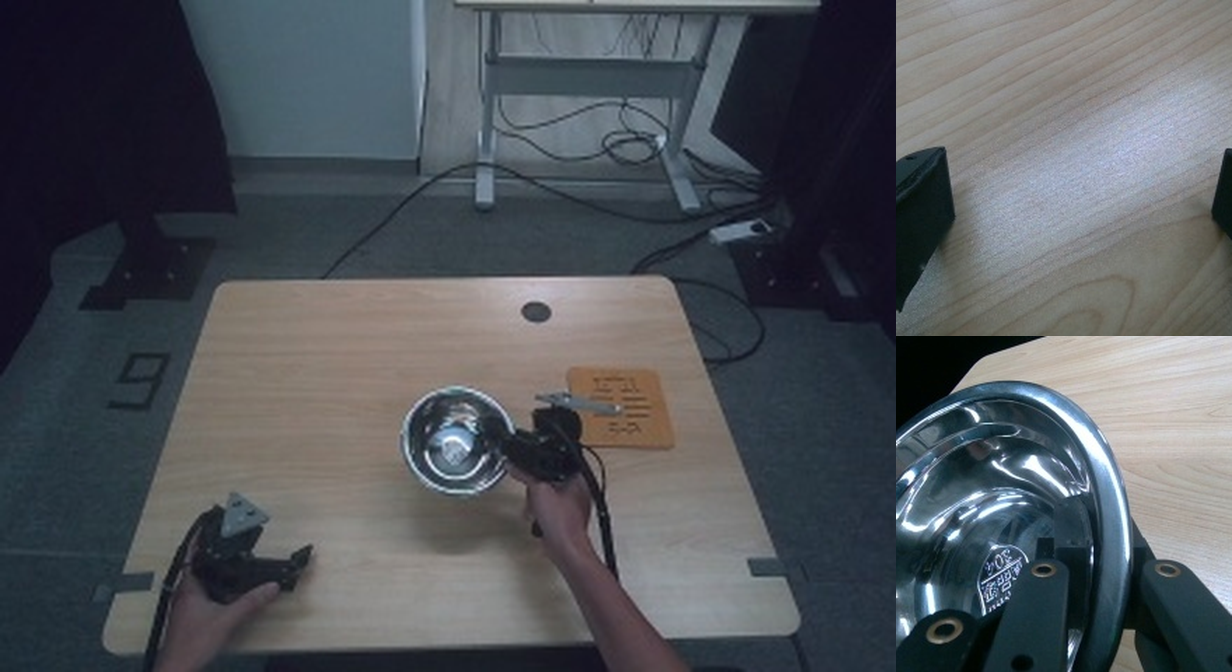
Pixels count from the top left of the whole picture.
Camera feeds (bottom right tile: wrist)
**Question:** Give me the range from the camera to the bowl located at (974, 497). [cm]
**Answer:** 18.6

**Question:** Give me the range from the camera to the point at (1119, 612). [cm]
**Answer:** 7.1

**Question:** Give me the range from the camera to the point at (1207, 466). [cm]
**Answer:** 19.9

